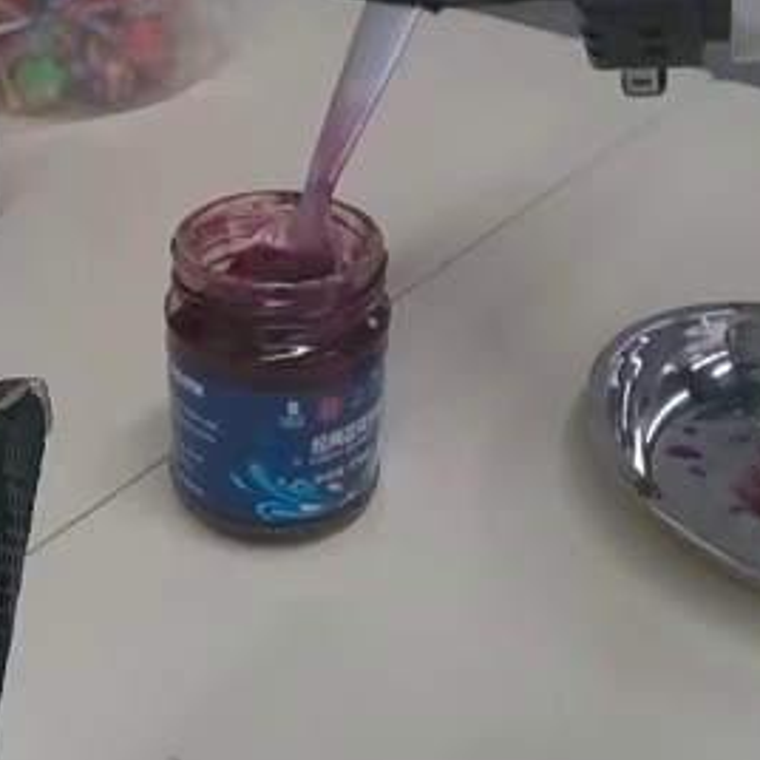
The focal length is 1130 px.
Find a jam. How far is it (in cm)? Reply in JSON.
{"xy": [276, 361], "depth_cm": 26.8}
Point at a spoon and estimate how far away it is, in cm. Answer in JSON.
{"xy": [350, 129], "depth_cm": 28.0}
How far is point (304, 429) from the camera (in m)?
0.277
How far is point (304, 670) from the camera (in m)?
0.265
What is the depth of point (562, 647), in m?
0.274
